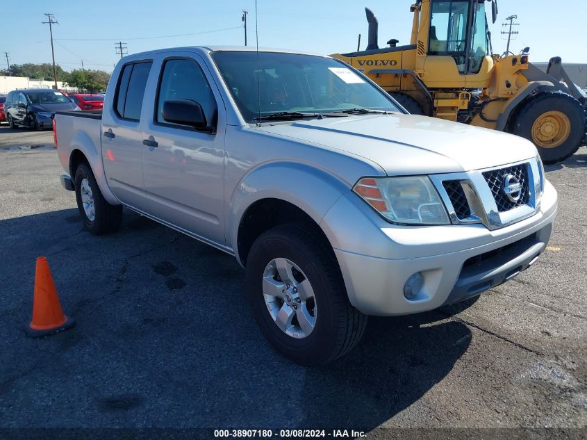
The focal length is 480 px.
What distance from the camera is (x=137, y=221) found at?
6203 mm

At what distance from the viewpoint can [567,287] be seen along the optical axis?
404 cm

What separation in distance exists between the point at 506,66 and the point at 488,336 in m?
8.75

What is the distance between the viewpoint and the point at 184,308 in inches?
148

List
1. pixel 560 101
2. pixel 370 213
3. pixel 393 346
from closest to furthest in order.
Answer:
1. pixel 370 213
2. pixel 393 346
3. pixel 560 101

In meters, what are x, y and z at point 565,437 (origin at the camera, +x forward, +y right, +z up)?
(2.35, 1.33, -1.07)

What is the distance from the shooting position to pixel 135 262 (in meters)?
4.74

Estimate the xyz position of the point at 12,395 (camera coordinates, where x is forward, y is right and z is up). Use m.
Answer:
(2.70, -1.58, -0.99)

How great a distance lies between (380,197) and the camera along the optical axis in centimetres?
243

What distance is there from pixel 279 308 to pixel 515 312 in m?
1.85

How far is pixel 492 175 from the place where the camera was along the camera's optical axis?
272cm

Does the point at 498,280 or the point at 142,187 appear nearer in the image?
the point at 498,280

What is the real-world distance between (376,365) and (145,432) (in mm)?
1379

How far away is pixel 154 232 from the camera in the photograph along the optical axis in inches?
225

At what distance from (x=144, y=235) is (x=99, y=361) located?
107 inches

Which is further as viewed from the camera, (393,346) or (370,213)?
(393,346)

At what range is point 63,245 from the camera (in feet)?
17.3

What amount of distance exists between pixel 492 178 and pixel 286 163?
1185 mm

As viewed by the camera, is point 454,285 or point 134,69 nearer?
point 454,285

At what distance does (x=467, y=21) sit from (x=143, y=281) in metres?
8.80

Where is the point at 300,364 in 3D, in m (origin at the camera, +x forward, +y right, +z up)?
(2.93, 0.04, -0.88)

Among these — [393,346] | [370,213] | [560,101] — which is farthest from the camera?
[560,101]

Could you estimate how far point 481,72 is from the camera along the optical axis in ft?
34.0
